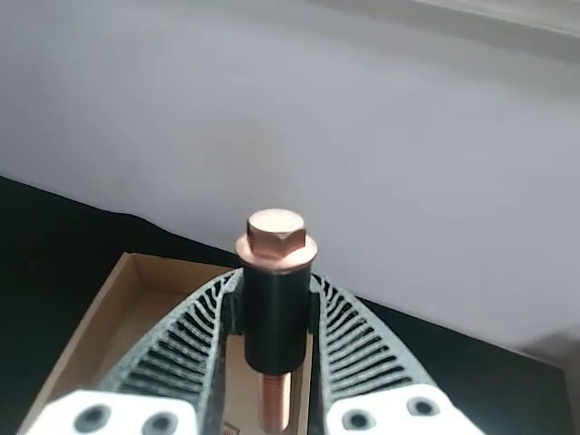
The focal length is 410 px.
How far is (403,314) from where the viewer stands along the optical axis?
0.379m

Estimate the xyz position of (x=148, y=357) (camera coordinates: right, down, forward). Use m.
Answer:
(-0.030, 0.031, 0.090)

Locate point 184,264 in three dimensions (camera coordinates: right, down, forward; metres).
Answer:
(-0.089, 0.044, 0.361)

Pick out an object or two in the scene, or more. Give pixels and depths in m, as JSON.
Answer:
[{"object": "open cardboard box", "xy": [110, 317], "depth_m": 0.327}, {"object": "black sleeve", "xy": [273, 309], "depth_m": 0.121}]

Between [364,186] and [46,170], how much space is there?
34.2 centimetres

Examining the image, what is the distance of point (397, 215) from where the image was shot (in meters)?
0.327

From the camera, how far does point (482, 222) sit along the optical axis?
1.001ft

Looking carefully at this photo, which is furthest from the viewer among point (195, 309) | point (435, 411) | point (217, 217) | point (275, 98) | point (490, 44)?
point (217, 217)

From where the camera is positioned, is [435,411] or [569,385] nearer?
[435,411]

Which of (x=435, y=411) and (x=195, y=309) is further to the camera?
(x=195, y=309)

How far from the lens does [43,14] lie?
0.333 metres

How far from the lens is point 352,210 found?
1.114 feet

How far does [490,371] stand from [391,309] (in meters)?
0.092

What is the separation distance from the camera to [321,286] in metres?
0.125

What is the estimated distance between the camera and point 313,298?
12.5cm

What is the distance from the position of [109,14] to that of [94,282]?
23.1 centimetres

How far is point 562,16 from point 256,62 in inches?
7.26

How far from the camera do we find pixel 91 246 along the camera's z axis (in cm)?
42.1
